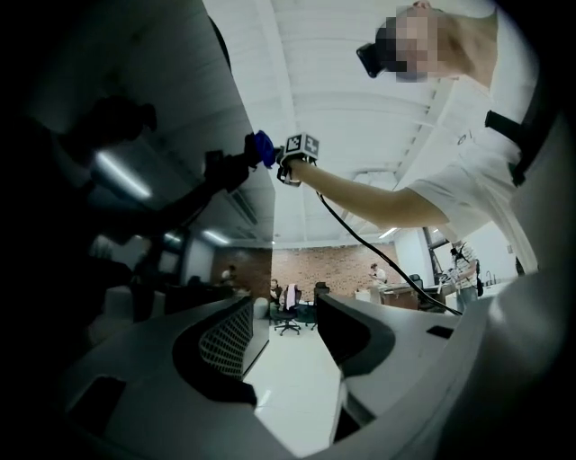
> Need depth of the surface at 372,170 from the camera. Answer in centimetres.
187.5
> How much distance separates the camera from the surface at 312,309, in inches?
123.2
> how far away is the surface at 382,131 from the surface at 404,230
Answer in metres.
3.440
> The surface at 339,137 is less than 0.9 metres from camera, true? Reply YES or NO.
NO
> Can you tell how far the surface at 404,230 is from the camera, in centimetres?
340.3
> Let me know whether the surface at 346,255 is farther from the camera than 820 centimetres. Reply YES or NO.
NO
